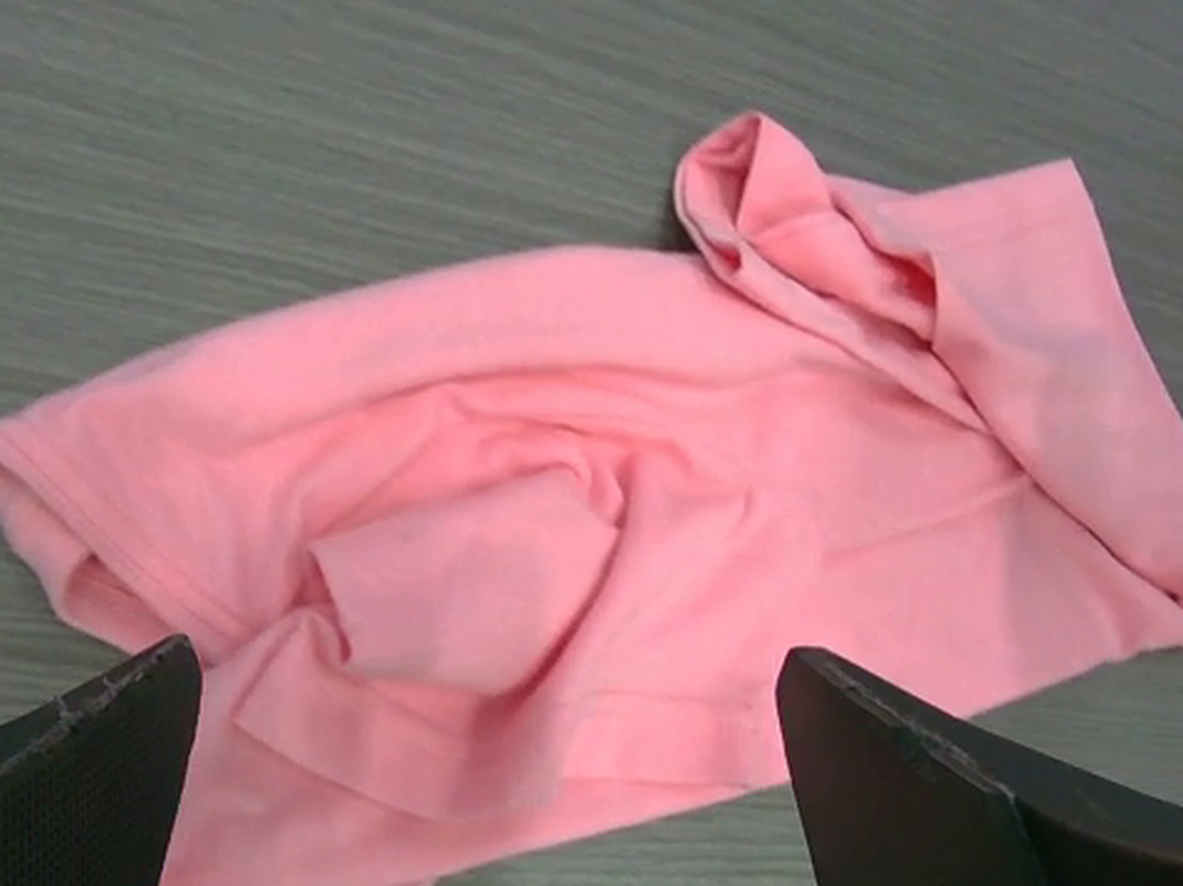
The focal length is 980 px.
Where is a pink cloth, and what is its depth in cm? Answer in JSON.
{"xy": [493, 533], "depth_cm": 23.9}
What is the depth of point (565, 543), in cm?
25.0
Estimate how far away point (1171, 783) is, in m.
0.35
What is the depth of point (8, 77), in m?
0.26
